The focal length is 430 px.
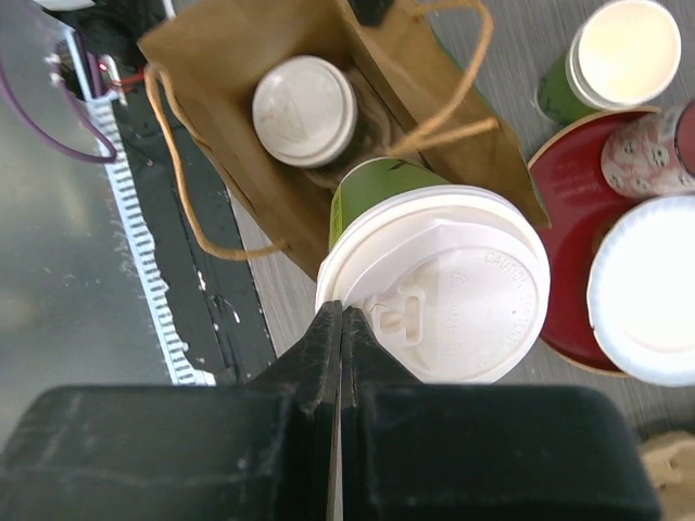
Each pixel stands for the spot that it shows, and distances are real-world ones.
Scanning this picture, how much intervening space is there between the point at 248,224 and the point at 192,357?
0.172m

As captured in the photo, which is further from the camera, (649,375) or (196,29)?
(649,375)

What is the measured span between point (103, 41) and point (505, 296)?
422 mm

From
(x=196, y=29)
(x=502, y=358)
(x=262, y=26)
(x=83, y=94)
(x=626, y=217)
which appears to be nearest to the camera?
(x=502, y=358)

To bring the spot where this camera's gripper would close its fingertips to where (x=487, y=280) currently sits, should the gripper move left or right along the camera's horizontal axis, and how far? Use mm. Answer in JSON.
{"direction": "right", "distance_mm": 50}

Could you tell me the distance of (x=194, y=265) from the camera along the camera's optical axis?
0.497 m

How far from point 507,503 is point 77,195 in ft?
1.891

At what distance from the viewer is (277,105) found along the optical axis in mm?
346

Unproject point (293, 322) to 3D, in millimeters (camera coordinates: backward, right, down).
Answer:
(-504, -66, 75)

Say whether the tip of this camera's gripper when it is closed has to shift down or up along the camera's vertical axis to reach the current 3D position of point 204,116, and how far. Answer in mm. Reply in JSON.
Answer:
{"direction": "up", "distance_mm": 117}

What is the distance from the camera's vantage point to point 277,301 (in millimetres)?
503

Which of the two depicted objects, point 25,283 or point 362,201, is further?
point 25,283

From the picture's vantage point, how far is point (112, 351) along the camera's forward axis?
19.81 inches

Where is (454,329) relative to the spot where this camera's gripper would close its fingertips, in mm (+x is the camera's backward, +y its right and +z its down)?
(-4, 41, 7)

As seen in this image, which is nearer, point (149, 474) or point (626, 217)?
point (149, 474)

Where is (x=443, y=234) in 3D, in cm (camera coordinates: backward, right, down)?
(-13.6, 3.0, -0.8)

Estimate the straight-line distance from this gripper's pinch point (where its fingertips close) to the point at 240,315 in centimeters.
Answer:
37.8

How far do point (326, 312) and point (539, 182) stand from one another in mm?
440

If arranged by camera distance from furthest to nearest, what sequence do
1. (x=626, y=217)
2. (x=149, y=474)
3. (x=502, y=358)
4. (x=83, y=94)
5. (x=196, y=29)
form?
(x=83, y=94) > (x=626, y=217) > (x=196, y=29) > (x=502, y=358) > (x=149, y=474)

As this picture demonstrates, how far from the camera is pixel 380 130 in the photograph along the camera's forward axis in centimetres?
42.4

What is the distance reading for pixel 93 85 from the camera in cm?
48.5

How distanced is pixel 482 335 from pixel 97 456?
14.3 cm

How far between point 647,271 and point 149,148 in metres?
0.584

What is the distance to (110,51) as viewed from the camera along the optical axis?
1.326ft

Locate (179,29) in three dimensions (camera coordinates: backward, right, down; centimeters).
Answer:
(-25.8, -10.4, -14.1)

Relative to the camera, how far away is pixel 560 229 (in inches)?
19.44

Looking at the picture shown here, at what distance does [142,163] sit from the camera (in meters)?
0.488
